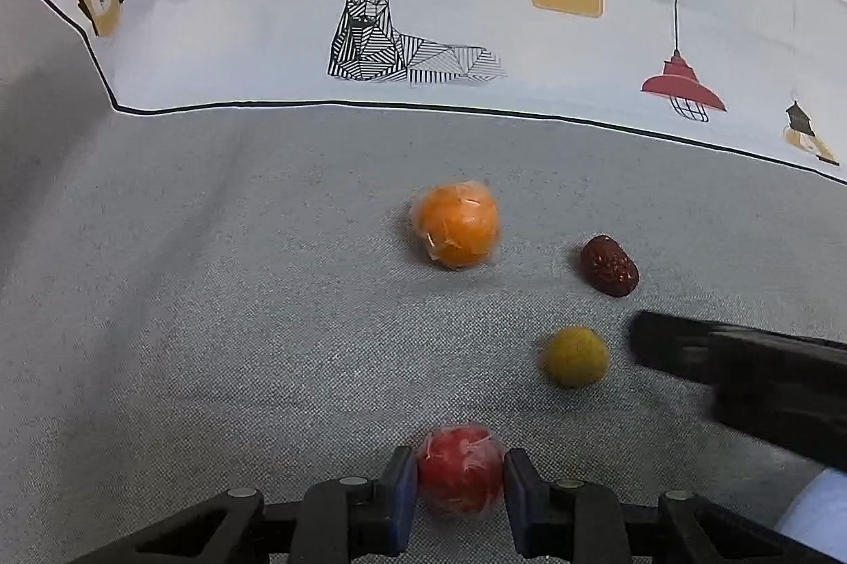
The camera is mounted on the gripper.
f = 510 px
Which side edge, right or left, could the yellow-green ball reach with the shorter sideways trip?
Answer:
right
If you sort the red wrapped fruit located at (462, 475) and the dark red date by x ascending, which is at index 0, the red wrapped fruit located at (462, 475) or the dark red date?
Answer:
the red wrapped fruit
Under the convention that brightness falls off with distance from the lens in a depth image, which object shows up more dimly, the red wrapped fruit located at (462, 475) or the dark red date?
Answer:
the dark red date
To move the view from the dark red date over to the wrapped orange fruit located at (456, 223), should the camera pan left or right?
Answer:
left
